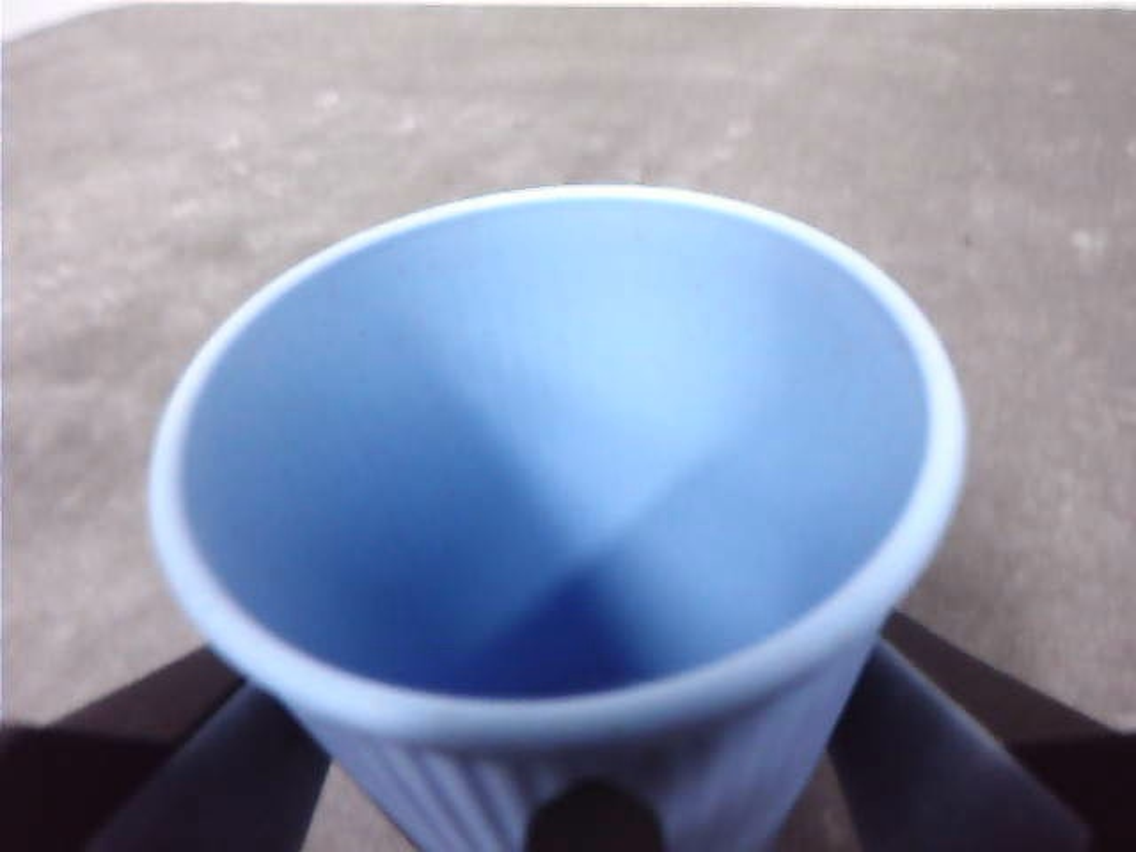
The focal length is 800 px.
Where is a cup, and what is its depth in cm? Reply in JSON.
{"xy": [570, 444], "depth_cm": 12.6}
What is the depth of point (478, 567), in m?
0.13
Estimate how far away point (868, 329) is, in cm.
8.6
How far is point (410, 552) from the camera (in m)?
0.12
